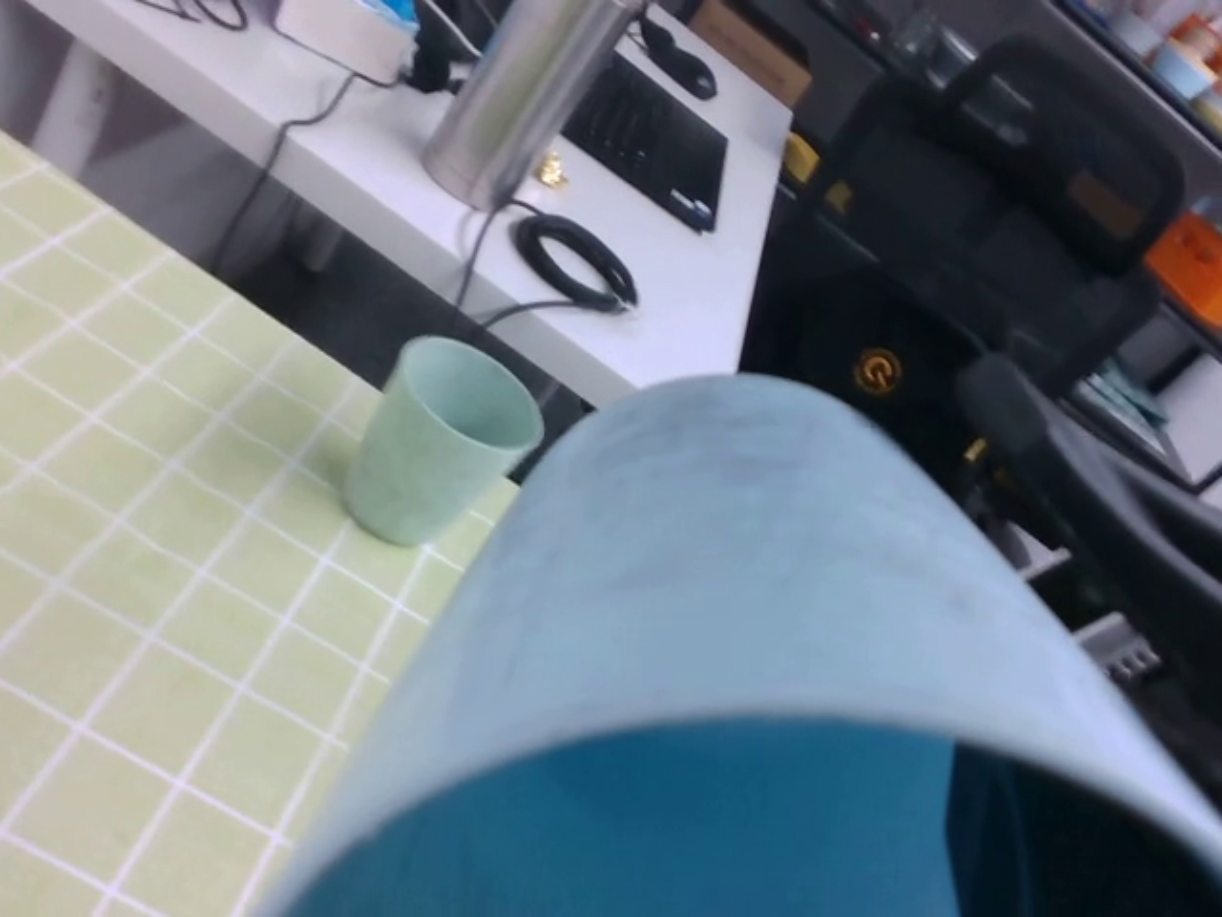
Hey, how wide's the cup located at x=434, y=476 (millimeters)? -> 73 millimeters
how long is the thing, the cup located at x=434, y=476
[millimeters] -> 115 millimeters
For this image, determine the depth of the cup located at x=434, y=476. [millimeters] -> 606 millimeters
